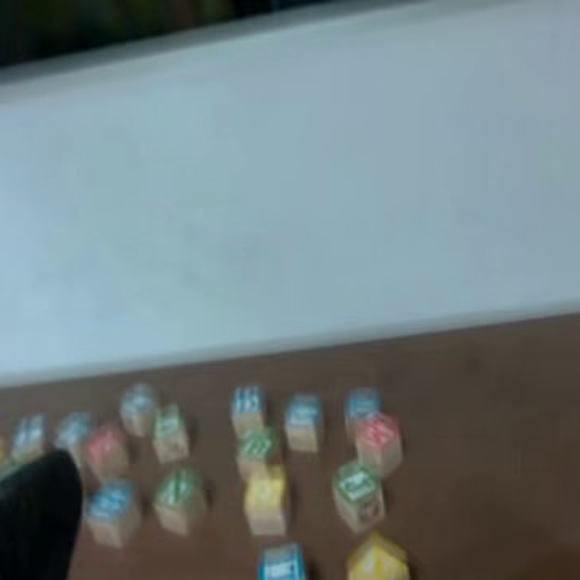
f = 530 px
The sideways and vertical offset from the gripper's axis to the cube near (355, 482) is 2.1 cm right and 24.1 cm down.
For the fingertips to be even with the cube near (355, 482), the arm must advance 24.1 cm.
